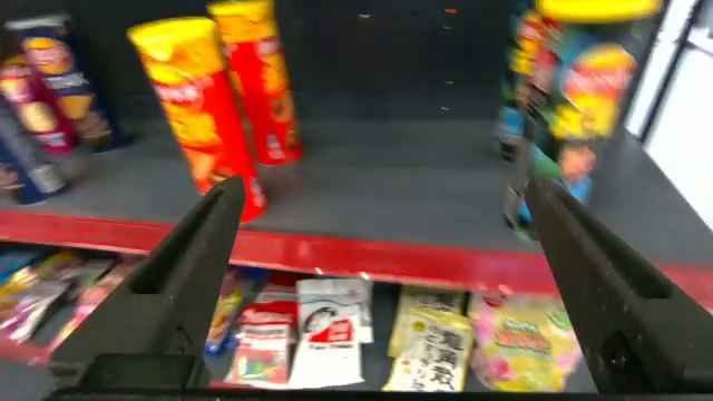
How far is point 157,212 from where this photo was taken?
0.453 meters

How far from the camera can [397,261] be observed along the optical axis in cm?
36.7

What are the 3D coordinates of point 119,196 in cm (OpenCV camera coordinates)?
(-32.2, -0.5, 49.5)

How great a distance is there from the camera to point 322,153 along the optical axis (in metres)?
0.540

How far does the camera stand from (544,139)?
281mm

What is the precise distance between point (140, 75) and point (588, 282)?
0.807m

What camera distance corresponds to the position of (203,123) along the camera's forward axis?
0.320 meters

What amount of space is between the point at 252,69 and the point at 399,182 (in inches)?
8.71

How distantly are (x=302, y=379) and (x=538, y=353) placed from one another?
0.406 metres

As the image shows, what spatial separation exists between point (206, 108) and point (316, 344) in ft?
1.739

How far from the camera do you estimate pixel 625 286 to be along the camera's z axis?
0.266ft

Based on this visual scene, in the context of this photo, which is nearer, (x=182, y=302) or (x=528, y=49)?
(x=182, y=302)

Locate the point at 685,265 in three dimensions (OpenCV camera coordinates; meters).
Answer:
(0.279, 0.056, 0.318)

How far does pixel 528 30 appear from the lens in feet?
1.205

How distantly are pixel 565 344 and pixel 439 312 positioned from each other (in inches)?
9.69

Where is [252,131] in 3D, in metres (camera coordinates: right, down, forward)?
(-0.145, -0.093, 0.502)

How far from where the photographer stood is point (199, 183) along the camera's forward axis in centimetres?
36.5

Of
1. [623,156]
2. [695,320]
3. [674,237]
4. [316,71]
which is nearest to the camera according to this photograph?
[695,320]

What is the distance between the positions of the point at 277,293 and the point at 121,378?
792 mm

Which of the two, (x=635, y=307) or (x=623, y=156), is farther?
(x=623, y=156)

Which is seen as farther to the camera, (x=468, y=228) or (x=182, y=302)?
(x=468, y=228)

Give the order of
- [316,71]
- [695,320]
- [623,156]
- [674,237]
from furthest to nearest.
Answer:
[316,71] → [623,156] → [674,237] → [695,320]

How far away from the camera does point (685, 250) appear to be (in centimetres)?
33.1
